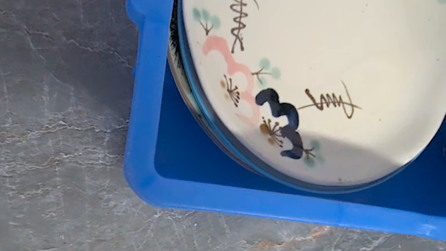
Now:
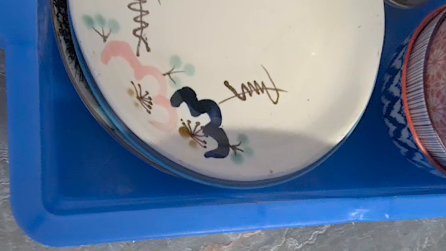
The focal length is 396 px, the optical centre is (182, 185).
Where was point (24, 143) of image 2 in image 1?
[147, 109]
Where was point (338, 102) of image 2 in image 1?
[408, 127]
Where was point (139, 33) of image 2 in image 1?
[236, 32]
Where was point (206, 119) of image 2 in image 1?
[284, 120]
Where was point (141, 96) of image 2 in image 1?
[230, 89]
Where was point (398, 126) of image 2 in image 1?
out of view
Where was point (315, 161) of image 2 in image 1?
[382, 177]
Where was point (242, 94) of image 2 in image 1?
[320, 104]
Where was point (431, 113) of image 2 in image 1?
out of view
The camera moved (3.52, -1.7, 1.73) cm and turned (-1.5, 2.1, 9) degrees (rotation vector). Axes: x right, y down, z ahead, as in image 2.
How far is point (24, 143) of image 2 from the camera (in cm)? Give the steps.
Same point in image 1: (147, 109)
Lens distortion: small, but non-square pixels can throw off triangulation
Depth ≈ 15.5 cm
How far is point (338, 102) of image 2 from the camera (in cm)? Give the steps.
Same point in image 1: (408, 127)
Lens distortion: small, but non-square pixels can throw off triangulation
Depth ≈ 25.6 cm
